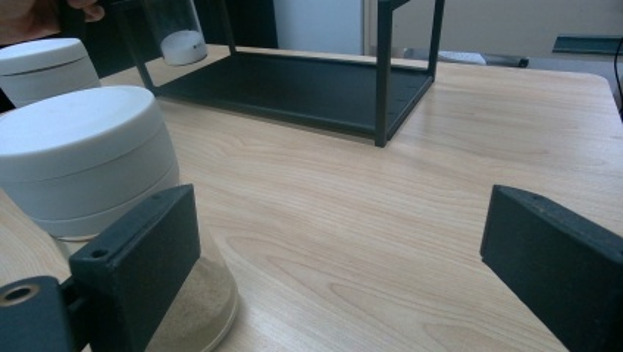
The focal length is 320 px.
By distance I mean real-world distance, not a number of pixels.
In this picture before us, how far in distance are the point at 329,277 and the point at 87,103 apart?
17.6 centimetres

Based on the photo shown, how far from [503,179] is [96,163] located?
12.89 inches

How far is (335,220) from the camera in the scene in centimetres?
27.5

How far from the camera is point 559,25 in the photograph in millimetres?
1297

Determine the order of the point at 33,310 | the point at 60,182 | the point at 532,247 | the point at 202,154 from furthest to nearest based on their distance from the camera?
1. the point at 202,154
2. the point at 60,182
3. the point at 532,247
4. the point at 33,310

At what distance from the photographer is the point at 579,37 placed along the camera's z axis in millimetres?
1285

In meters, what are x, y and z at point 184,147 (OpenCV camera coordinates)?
(-0.156, -0.036, 0.392)

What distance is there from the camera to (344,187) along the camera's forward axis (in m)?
0.313

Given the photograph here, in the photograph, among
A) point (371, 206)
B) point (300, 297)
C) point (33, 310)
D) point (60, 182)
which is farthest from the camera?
point (371, 206)

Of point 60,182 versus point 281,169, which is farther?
point 281,169

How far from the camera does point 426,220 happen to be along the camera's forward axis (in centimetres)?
26.9

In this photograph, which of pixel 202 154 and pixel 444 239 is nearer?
pixel 444 239

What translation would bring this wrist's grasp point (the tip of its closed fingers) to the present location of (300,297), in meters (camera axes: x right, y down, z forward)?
(-0.016, 0.075, 0.104)

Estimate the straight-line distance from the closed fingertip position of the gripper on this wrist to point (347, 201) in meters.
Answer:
0.185

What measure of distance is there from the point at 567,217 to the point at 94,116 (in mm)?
145

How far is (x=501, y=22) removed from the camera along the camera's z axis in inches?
54.22

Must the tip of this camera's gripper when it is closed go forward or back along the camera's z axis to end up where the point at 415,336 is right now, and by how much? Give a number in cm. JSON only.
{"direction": "forward", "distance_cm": 7.8}

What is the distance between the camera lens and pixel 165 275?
0.250ft

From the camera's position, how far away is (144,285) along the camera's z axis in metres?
0.067

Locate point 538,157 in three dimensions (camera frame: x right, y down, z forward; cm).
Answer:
(24.0, -2.0, 33.5)

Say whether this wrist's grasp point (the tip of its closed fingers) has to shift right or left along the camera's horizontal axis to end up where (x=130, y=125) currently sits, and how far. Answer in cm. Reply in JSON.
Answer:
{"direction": "left", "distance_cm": 7.2}

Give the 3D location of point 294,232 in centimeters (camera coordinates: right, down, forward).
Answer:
(-1.4, 4.7, 26.6)

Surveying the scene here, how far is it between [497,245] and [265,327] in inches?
6.15

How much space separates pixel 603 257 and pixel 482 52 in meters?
1.692

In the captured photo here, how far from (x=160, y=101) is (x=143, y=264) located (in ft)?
1.709

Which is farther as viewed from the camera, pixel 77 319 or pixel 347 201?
pixel 347 201

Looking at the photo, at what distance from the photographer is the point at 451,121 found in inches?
16.23
